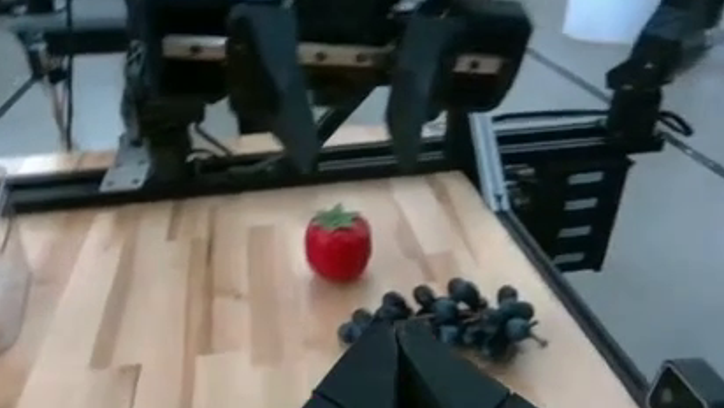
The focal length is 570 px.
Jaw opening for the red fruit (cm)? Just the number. 5.9
